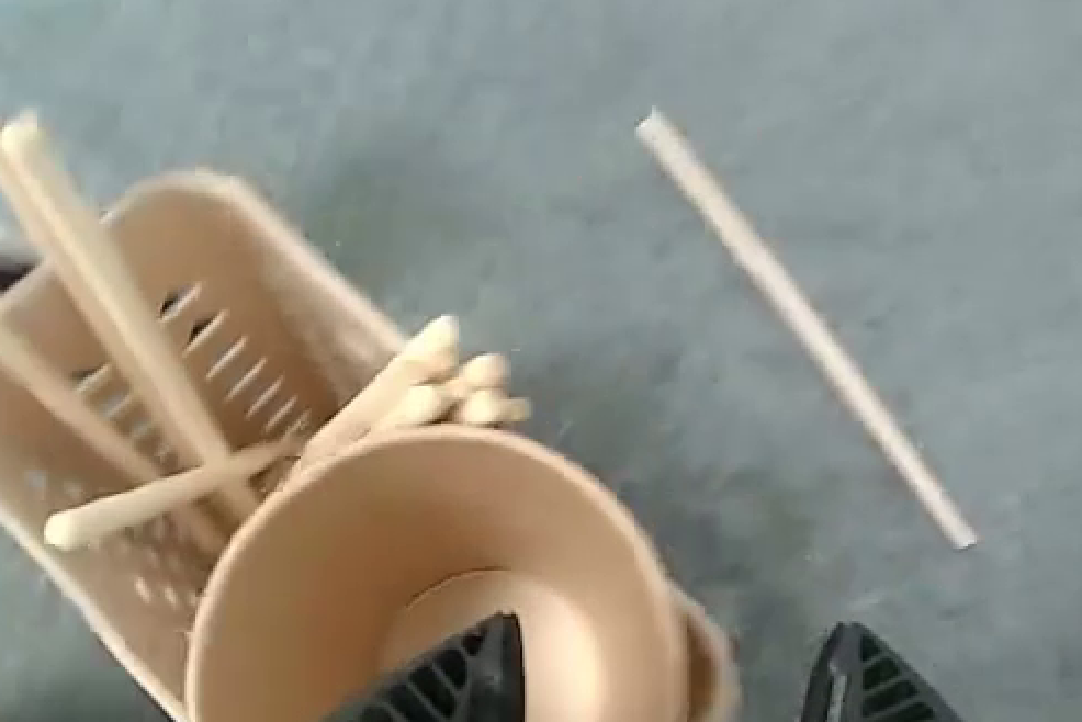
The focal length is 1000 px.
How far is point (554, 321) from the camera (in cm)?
36.0
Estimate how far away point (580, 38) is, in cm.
38.8
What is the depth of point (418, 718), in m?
0.114
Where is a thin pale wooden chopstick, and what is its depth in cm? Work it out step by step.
Position in the image: (657, 130)
Edge pixels: (648, 120), (973, 542)
Size in pixels = sqrt((973 - 648)**2 + (542 - 120)**2) = 533 px
Physical size ~ 19.5 cm
Distance from the camera = focal length * physical size / size in pixels = 1000 * 19.5 / 533 = 36.6 cm
